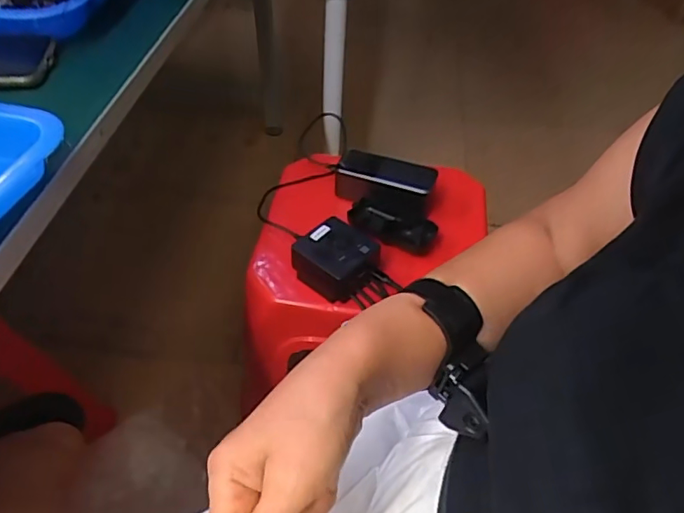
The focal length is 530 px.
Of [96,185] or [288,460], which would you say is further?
[96,185]

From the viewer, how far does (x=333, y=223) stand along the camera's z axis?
0.621m

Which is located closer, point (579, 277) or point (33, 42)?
point (579, 277)

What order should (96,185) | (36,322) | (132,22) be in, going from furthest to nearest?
(96,185) > (36,322) > (132,22)

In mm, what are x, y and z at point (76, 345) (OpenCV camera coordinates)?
(-520, 175, 1036)

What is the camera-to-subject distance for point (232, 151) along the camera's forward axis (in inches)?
56.25

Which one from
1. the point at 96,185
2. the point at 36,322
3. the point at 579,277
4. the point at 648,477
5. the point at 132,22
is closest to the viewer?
the point at 648,477

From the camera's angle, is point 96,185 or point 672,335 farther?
point 96,185

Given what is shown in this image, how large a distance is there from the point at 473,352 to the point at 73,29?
439mm

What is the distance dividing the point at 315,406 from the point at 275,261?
400 millimetres

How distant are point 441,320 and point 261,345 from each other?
14.52 inches

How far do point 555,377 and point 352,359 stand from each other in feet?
0.344

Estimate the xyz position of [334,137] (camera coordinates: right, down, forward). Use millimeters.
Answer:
(-18, -281, 1262)

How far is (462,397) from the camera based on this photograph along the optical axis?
0.325m

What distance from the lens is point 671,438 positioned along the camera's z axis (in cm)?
20.9

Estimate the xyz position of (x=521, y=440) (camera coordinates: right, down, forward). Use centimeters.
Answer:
(8.5, 8.8, 25.5)

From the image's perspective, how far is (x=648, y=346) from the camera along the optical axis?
0.242 metres

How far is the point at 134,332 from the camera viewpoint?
1.107 meters

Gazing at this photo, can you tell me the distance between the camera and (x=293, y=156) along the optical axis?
1.531 metres

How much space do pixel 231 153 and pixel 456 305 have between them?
1188 mm

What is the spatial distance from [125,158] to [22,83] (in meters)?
0.930

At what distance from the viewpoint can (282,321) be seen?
2.042 feet

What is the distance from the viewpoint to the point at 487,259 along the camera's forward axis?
371 millimetres
